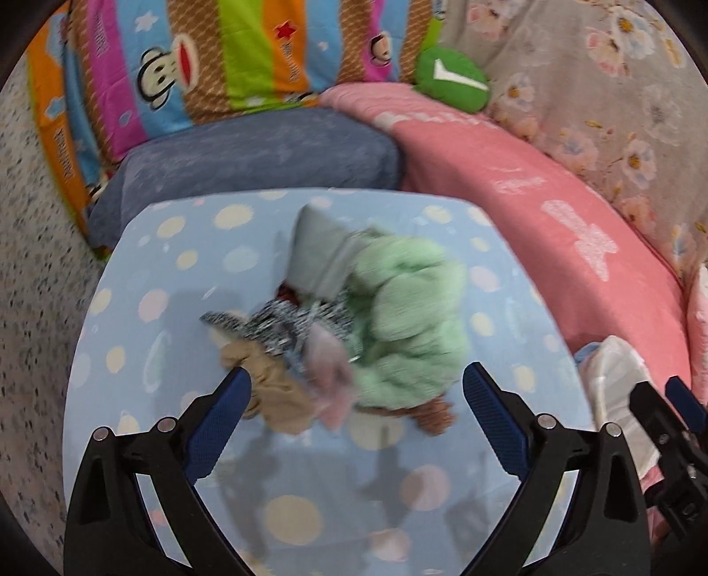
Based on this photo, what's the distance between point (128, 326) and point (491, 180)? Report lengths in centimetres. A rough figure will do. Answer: ~68 cm
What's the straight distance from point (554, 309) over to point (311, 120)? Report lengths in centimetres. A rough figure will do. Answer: It comes to 83 cm.
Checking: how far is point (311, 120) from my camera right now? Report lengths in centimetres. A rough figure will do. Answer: Roughly 73 cm from the viewpoint.
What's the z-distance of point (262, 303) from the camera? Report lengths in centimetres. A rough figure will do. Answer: That's 29 cm.
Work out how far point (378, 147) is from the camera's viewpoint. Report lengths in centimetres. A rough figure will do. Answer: 66 cm from the camera.
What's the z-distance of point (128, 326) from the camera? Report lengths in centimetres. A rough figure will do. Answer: The depth is 24 cm.
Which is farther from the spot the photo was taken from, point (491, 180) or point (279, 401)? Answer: Point (491, 180) is deeper.
